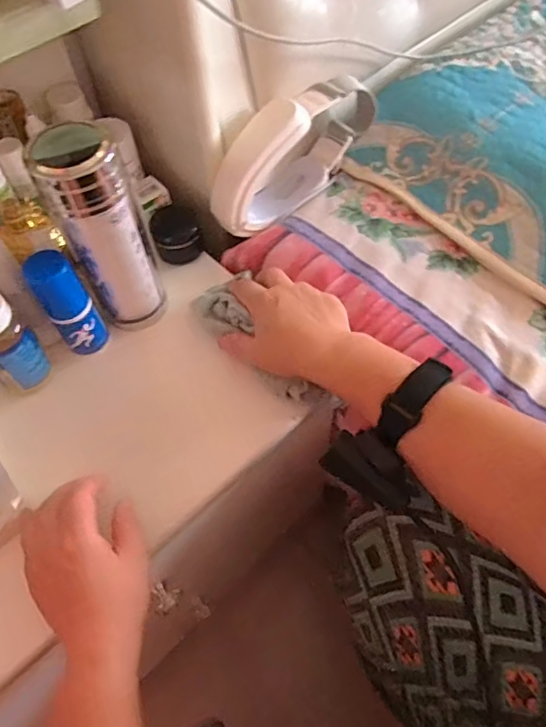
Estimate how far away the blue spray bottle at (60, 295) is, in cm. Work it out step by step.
Edge pixels: (36, 252), (96, 352)
Physical size ≈ 9.9 cm
Size in the image = √((96 - 36)² + (352 - 252)²) = 117 px
Focal length ≈ 530 px
Depth = focal length · physical size / size in the image = 530 · 9.9 / 117 = 44.8 cm
